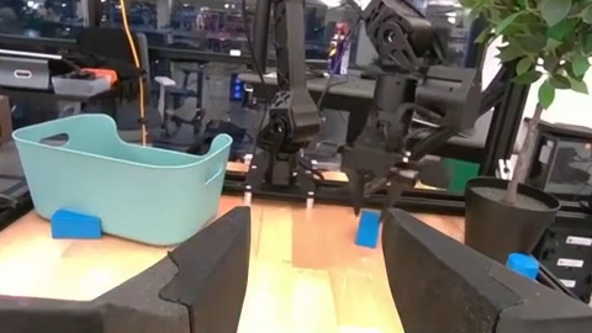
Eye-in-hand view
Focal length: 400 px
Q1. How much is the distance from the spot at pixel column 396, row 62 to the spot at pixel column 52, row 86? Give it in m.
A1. 1.7

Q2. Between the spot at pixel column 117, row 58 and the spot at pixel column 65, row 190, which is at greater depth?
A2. spot at pixel column 117, row 58

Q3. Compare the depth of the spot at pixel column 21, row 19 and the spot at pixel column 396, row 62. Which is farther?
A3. spot at pixel column 21, row 19

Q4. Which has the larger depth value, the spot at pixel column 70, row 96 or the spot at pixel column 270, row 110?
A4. spot at pixel column 70, row 96

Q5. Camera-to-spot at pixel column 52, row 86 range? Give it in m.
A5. 1.7

